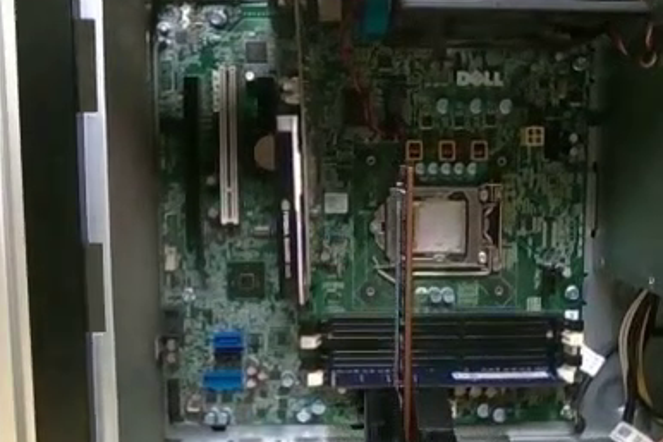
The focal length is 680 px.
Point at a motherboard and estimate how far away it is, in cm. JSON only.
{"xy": [284, 178], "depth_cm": 31.9}
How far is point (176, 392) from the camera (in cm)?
39.6
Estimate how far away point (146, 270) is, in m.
0.368
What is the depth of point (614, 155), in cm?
38.0
